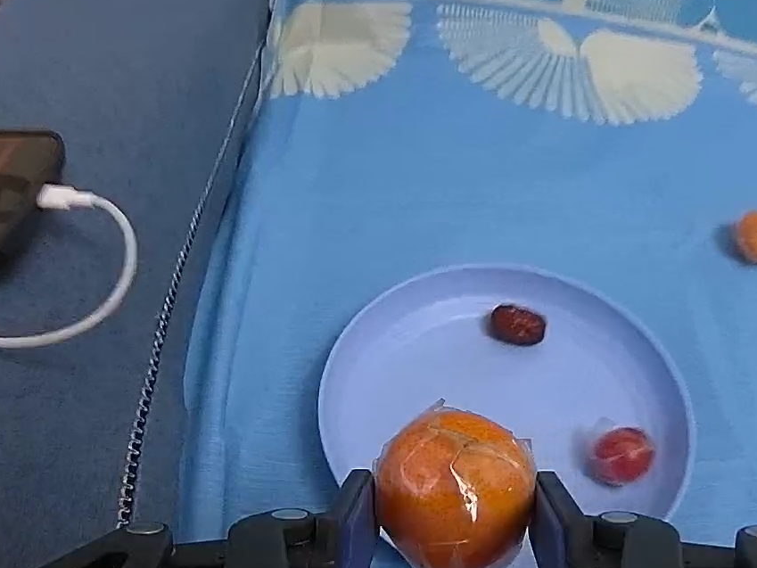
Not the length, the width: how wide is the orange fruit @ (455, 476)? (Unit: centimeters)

3.5 centimetres

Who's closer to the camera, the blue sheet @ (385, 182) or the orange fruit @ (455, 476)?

The orange fruit

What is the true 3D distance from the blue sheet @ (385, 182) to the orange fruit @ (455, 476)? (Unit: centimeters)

38.8 centimetres

